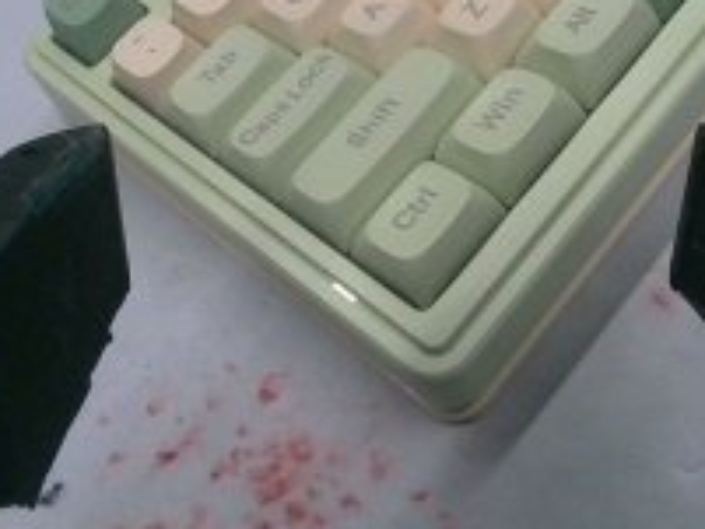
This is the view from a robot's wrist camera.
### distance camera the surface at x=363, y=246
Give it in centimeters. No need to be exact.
13 cm

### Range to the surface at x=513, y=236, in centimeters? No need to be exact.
13 cm

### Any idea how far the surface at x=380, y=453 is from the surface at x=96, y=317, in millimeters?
66 mm

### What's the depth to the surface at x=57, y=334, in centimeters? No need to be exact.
8 cm

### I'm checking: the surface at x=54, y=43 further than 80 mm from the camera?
Yes

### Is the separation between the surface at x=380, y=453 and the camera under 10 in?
Yes

